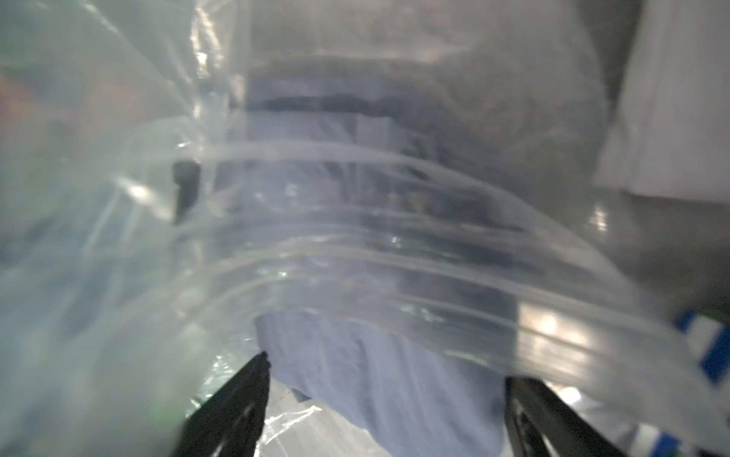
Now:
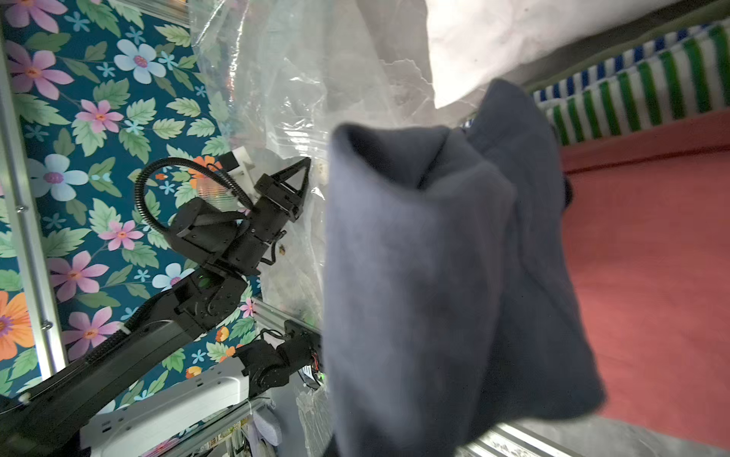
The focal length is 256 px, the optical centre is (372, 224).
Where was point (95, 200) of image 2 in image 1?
out of view
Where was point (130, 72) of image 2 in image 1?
out of view
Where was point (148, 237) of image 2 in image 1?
out of view
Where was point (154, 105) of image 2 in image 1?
out of view
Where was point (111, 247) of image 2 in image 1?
out of view
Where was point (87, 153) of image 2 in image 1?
out of view
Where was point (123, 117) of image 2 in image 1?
out of view
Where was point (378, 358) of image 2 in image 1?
moved
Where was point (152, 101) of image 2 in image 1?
out of view
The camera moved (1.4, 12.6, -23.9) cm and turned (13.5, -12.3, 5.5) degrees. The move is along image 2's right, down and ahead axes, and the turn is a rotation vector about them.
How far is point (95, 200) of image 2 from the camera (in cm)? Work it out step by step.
In image 1: out of view, so can't triangulate
Estimated depth: about 56.5 cm
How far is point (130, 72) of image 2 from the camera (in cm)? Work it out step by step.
In image 1: out of view, so can't triangulate
Estimated depth: about 59.3 cm
